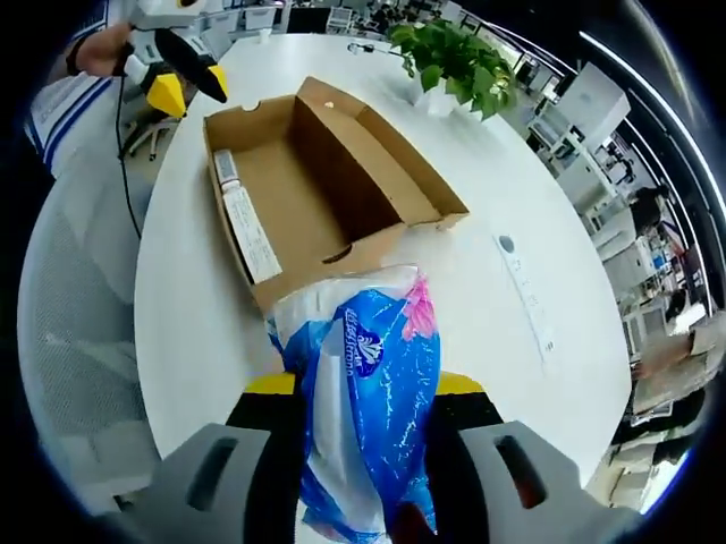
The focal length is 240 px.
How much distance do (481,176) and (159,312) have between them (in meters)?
0.634

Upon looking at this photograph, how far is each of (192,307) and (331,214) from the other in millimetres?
216

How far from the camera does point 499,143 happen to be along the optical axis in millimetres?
612

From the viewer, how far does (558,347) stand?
0.323 m

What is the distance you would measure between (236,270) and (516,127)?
4.299m

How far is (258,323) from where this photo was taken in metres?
0.237

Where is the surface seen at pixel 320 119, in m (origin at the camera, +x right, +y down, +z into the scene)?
(-0.059, -0.203, 0.277)

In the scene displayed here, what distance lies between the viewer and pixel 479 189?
0.441 m

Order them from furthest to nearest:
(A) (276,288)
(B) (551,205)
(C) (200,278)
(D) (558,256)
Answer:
(B) (551,205), (D) (558,256), (C) (200,278), (A) (276,288)

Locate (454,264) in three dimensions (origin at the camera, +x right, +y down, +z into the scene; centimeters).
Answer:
(13.3, -0.6, 33.5)

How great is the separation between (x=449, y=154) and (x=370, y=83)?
0.378m

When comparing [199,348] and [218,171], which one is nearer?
[199,348]

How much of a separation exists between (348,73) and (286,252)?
0.707m

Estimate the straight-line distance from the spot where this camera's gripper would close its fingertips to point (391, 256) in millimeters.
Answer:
200

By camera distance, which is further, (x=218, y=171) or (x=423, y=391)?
(x=218, y=171)

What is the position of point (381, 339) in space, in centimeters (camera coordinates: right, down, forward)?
(0.6, 2.6, 8.5)

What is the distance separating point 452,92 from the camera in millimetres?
422

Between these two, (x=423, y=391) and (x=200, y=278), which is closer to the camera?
(x=423, y=391)

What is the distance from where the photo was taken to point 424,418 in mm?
72

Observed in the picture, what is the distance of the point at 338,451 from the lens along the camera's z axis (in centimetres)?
6.2

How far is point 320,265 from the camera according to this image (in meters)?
0.194

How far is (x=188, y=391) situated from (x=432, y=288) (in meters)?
0.325

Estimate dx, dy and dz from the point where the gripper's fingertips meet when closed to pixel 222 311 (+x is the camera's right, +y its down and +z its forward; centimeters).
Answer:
(-16.8, -0.8, 10.4)

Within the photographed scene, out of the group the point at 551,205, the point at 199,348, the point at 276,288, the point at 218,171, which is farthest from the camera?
the point at 551,205

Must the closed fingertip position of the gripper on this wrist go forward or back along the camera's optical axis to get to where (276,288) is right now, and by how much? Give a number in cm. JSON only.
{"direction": "forward", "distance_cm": 5.7}

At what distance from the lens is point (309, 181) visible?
333 mm

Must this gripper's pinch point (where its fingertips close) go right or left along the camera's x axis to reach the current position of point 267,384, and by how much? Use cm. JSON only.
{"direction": "left", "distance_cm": 5.1}
